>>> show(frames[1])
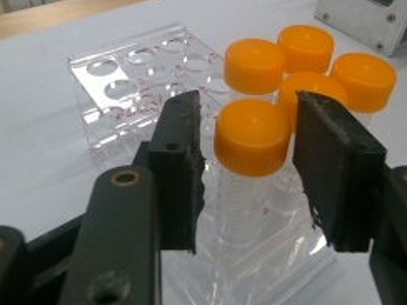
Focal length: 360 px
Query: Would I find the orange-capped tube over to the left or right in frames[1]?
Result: Right.
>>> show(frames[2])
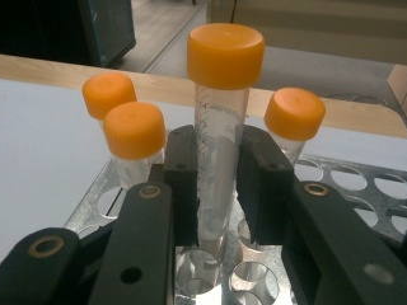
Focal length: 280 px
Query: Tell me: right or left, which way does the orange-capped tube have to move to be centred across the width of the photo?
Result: Right.
